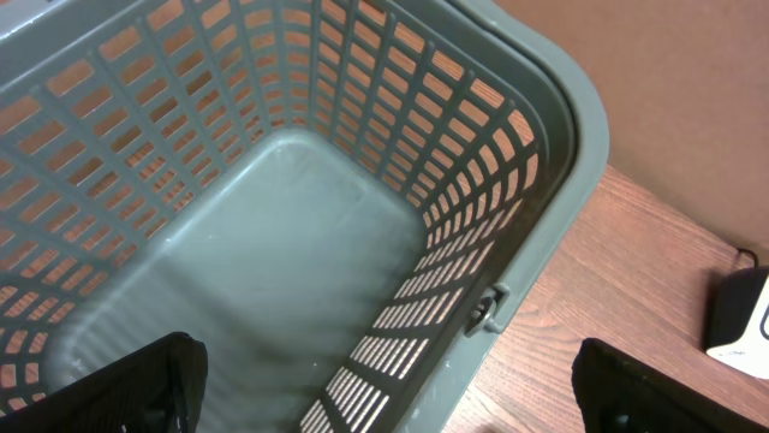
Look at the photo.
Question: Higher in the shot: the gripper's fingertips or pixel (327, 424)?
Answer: The gripper's fingertips.

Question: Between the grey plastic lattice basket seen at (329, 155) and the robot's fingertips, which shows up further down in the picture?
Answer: The robot's fingertips.

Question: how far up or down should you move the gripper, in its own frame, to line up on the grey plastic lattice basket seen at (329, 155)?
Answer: Down 7.1 centimetres.

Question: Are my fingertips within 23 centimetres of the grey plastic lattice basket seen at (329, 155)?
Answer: No.

